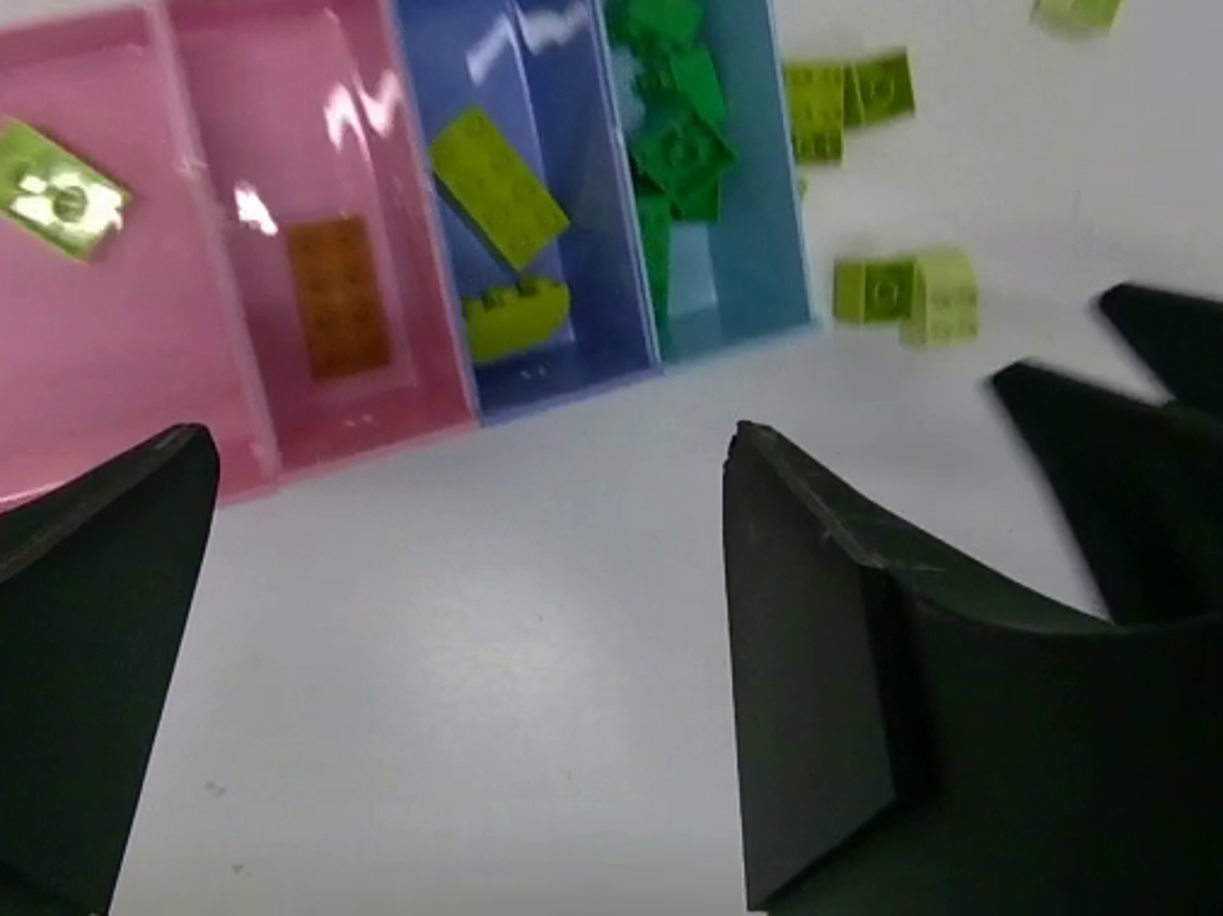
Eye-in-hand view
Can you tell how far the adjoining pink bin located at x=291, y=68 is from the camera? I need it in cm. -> Maybe 37.6 centimetres.
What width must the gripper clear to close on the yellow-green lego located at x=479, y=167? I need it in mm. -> I'd say 32 millimetres.
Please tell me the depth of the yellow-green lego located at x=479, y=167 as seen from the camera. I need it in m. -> It's 0.386 metres away.
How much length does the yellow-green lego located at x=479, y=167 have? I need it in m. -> 0.063 metres end to end.
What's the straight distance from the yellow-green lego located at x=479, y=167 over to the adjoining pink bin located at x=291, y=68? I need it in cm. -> I'd say 8.4 centimetres.
